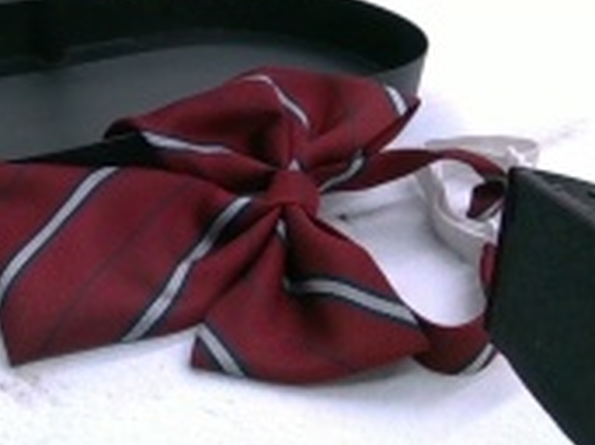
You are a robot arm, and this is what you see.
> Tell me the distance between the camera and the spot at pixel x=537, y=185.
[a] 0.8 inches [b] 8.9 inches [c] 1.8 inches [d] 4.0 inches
[d] 4.0 inches
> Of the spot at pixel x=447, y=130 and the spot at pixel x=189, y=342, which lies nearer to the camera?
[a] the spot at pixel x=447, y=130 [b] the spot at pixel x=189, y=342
[b] the spot at pixel x=189, y=342
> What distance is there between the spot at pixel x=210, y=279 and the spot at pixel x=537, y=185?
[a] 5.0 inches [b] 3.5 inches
[a] 5.0 inches
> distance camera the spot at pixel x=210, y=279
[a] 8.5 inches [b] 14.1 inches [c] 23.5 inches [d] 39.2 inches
[a] 8.5 inches
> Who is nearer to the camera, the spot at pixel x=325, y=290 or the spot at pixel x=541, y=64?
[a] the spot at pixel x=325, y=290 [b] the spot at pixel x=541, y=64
[a] the spot at pixel x=325, y=290
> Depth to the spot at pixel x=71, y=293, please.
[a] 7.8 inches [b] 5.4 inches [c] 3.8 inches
[a] 7.8 inches
